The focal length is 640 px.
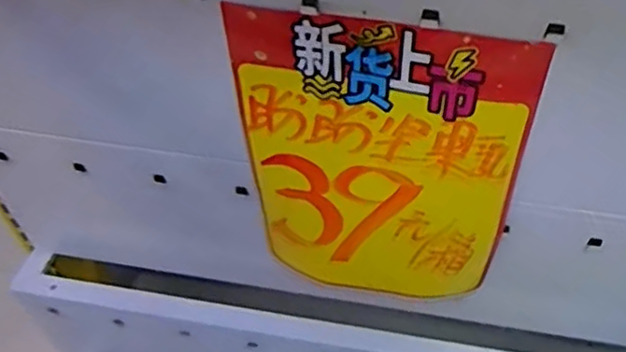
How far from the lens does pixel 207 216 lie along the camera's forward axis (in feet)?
2.201

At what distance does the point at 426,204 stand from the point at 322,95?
120 millimetres

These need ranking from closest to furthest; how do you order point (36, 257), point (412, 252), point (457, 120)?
point (457, 120) → point (412, 252) → point (36, 257)

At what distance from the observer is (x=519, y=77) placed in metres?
0.385

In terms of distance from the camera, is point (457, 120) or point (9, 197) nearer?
point (457, 120)

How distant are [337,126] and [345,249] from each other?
0.133 metres

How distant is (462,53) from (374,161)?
0.381 ft

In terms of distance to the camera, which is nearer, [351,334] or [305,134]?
[305,134]

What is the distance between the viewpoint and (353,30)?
395 mm

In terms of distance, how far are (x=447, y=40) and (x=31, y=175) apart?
17.72 inches

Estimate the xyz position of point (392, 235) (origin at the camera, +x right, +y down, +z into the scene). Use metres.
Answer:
(0.065, 0.048, 0.519)

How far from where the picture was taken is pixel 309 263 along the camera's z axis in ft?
1.894

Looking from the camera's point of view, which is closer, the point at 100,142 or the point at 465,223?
the point at 465,223

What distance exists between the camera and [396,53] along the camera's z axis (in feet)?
1.304

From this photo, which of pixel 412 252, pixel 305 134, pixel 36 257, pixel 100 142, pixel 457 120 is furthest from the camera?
pixel 36 257

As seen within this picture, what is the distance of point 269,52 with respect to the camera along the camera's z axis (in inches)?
16.76

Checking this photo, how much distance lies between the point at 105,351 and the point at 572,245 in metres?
0.590

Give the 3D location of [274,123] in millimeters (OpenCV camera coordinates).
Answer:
(-28, -38, 472)

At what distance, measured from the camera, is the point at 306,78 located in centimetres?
43.4

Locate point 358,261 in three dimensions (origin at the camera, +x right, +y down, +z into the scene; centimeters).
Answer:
(3.9, 7.3, 55.3)

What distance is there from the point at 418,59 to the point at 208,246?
1.260 feet

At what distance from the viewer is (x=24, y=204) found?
68.3 cm

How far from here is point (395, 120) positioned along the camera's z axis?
0.435 metres
